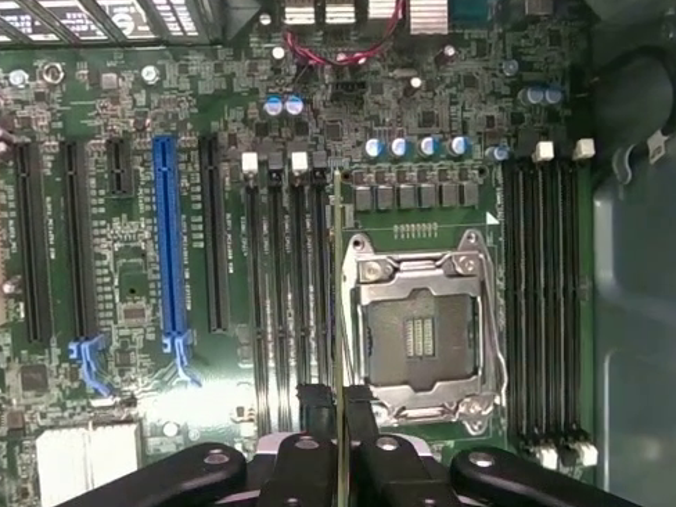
Give the depth of pixel x=153, y=345 relative to the camera. Answer in centimeters. Answer in JSON.

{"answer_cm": 25.6}

Compute the depth of pixel x=529, y=11 in camera coordinates. Answer in centimeters. Answer in JSON.

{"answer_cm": 24.1}

Can you tell how far pixel x=155, y=227 is from the camera, in centimeters? Answer in JSON.

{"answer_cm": 25.2}

How much distance separates the camera from pixel x=263, y=306, in centimeters? Answer in JSON.

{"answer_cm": 26.0}

I'd like the distance from the camera to pixel x=207, y=38. Answer in centimeters. Answer in JSON.

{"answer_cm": 23.8}

What depth does the camera see pixel x=107, y=196 at, in centimeters? Answer in JSON.

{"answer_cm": 24.7}

What is the direct line distance between pixel x=153, y=345 and pixel x=207, y=38, in centimeters? Answer in JSON.

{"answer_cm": 14.4}

Estimate the distance between the camera and pixel x=588, y=171. Answer in centimeters. Answer in JSON.

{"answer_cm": 27.4}

